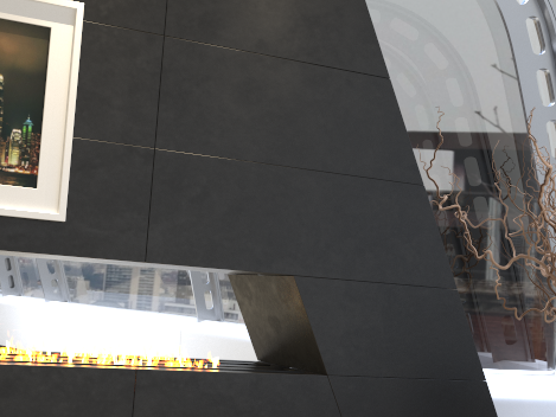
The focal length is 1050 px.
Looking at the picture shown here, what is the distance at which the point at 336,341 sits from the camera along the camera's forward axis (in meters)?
4.33

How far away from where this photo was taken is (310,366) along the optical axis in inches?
175

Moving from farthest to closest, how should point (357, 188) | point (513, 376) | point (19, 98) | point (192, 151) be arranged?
point (513, 376)
point (357, 188)
point (192, 151)
point (19, 98)

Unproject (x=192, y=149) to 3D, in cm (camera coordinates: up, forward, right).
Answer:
(23, 411, -33)

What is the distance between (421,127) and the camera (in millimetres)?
5622

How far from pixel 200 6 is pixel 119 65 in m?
0.41

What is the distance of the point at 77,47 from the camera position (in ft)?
12.9

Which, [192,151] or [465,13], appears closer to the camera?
[192,151]

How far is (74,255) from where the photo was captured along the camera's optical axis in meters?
3.91

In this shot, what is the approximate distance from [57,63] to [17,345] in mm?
1054

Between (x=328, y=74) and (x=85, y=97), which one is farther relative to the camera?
(x=328, y=74)

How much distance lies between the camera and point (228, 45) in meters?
4.20

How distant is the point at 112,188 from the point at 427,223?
4.53ft

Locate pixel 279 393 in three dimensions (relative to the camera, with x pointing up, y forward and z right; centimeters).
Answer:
(-75, 421, 1)

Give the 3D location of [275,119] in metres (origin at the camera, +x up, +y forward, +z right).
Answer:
(0.36, 4.26, -0.01)

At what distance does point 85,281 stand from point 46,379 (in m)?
0.56

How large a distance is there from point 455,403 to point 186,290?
1.27 m

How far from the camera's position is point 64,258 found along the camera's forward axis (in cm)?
427

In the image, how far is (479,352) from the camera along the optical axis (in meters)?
5.71

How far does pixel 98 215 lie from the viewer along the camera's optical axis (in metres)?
3.96

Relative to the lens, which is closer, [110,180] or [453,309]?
[110,180]

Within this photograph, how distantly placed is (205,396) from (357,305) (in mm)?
749

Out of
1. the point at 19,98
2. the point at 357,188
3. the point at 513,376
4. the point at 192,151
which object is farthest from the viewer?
the point at 513,376
